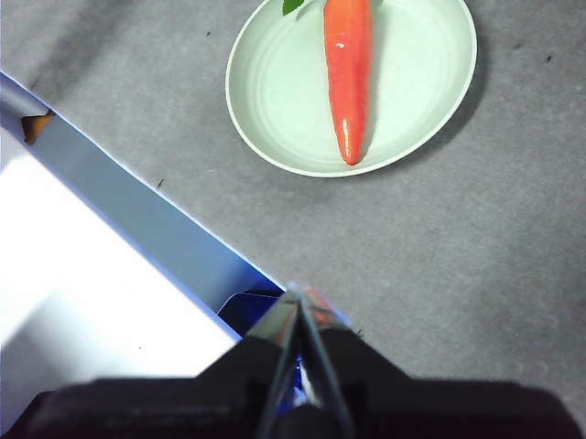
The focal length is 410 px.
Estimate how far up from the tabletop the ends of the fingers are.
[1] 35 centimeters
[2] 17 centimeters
2

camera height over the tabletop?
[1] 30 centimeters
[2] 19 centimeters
1

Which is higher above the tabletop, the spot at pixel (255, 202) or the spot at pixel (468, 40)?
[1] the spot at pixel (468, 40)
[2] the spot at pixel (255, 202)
1

